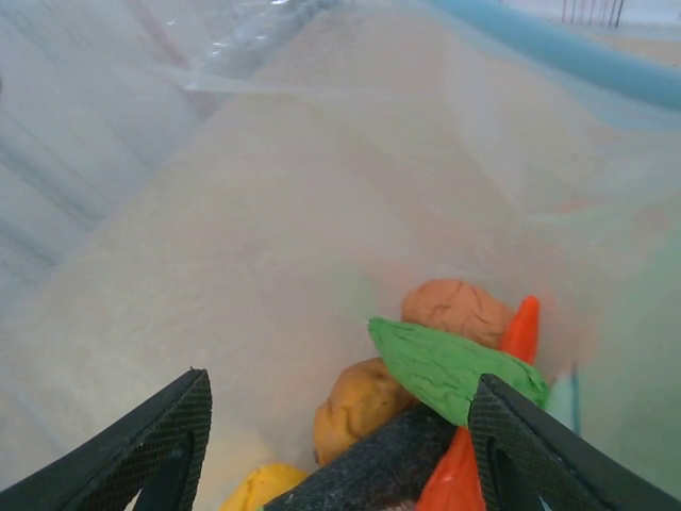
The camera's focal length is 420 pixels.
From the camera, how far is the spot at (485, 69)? 0.443 m
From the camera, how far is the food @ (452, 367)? 0.196 m
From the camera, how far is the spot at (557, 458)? 0.062 m
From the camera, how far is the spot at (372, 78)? 0.497 m
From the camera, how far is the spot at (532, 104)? 0.395 m
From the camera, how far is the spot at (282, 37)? 0.664 m
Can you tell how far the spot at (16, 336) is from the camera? 0.447 m
